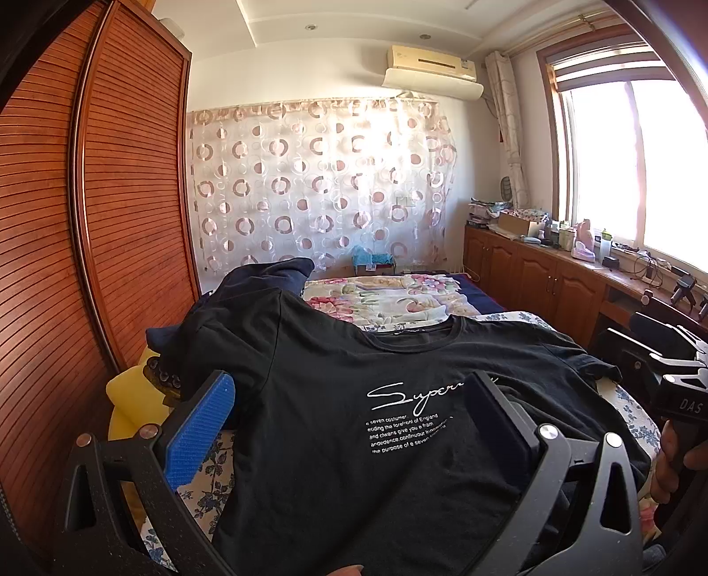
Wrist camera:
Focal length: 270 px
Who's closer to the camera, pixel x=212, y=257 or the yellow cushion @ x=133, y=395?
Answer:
Looks like the yellow cushion @ x=133, y=395.
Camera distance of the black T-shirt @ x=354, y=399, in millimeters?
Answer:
Close to 318 mm.
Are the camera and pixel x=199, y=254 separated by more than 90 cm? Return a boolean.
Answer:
True
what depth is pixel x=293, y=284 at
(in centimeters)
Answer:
Approximately 40.6 cm.
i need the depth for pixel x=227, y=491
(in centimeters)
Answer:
It's roughly 19.8 cm from the lens.
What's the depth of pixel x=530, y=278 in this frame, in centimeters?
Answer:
Approximately 144.4 cm.
